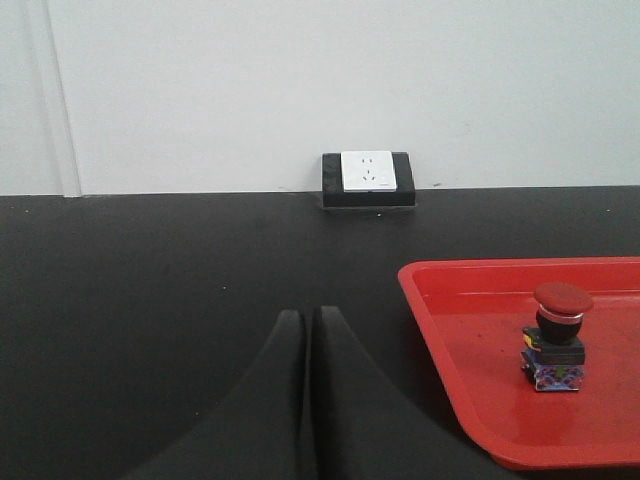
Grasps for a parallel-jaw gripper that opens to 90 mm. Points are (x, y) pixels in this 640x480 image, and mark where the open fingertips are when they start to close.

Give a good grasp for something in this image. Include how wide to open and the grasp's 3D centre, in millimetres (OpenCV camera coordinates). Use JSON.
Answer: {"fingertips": [[518, 330], [596, 327]], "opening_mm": 59, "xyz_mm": [185, 83, 372]}

